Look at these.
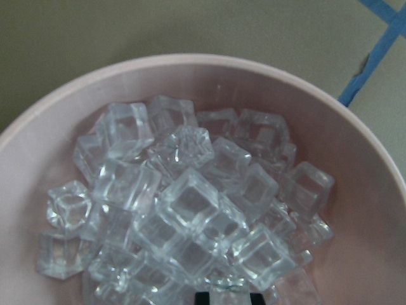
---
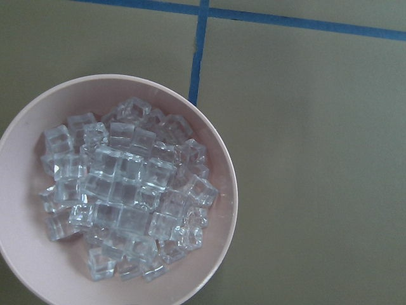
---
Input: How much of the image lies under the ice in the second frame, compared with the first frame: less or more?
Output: less
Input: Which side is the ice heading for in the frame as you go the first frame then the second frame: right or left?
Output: left
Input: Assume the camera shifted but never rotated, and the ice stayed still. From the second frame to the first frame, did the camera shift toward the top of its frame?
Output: no
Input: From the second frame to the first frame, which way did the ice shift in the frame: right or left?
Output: right
